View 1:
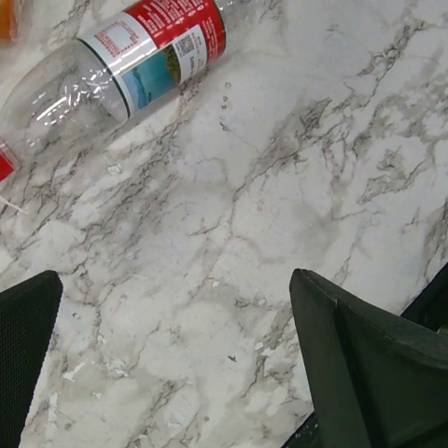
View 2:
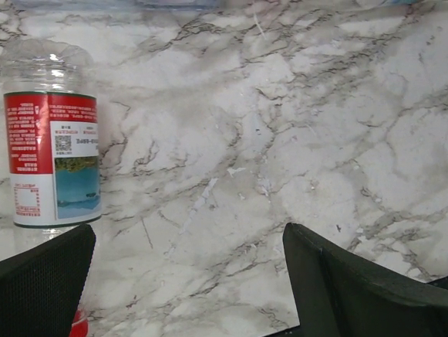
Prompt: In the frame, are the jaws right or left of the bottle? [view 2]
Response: Right.

